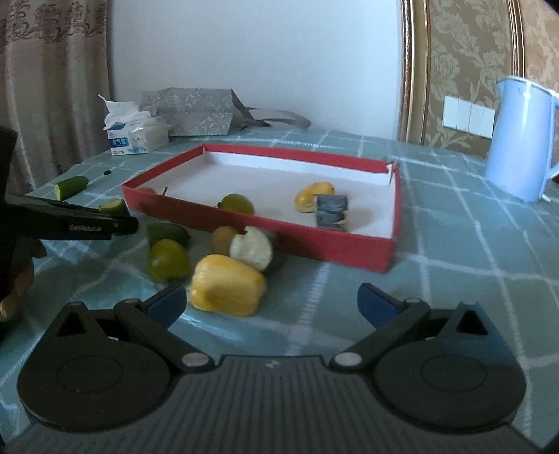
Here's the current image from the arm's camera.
Query: Is the gap between the camera and the spot at pixel x=95, y=109 smaller than 2000 mm? True or false?
Result: true
Query: Is the spot at pixel x=411, y=183 less than 200 mm out from the lens? True or false?
Result: false
Query: How far is the spot at pixel x=376, y=337 from where the picture was taken, in mm?
Result: approximately 65 mm
Query: Estimate how far from the lens the spot at pixel x=430, y=162 is. (in mm)
Result: approximately 448 mm
